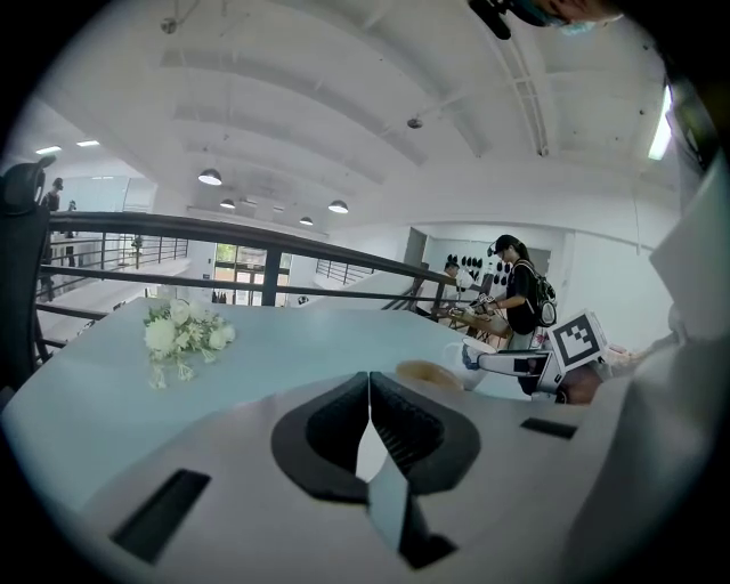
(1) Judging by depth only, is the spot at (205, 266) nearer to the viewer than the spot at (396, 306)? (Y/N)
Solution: N.
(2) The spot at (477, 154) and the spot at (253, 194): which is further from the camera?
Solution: The spot at (253, 194).
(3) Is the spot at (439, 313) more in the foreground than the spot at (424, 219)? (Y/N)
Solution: Y.
